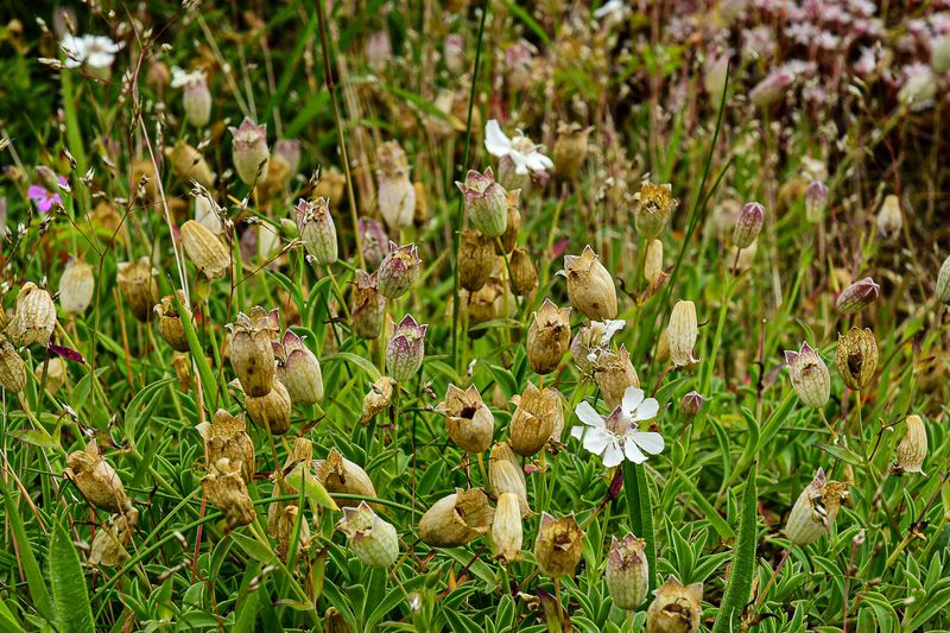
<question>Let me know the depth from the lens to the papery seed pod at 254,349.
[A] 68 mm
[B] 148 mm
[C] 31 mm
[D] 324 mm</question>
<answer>D</answer>
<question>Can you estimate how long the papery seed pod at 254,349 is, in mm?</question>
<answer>19 mm</answer>
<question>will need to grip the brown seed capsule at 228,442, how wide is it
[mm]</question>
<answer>11 mm</answer>
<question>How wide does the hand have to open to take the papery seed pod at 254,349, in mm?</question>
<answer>9 mm</answer>
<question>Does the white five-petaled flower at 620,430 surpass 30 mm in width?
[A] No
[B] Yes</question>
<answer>A</answer>
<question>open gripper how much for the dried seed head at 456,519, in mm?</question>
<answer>11 mm</answer>
